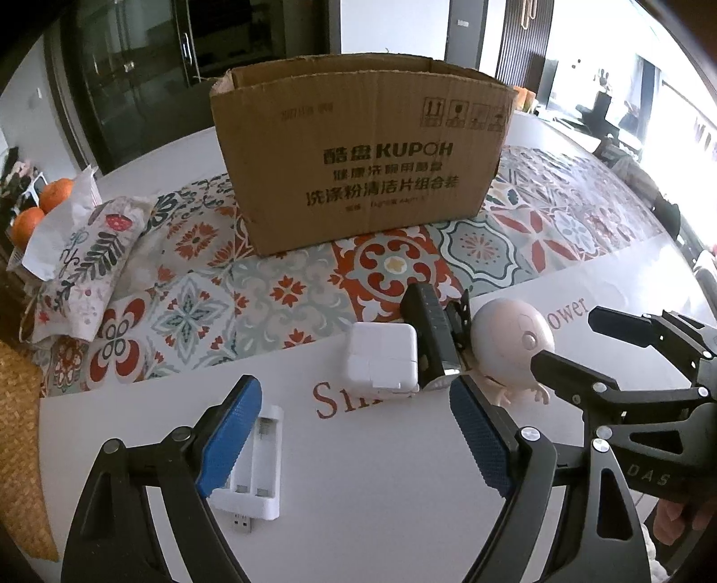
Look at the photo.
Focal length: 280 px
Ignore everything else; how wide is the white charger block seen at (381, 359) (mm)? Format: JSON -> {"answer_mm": 42}
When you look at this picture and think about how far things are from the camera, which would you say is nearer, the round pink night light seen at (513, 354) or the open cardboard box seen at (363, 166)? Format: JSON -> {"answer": "round pink night light"}
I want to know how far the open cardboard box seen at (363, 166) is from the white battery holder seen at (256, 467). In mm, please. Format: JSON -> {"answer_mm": 214}
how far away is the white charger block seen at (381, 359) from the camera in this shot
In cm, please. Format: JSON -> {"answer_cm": 15.6}
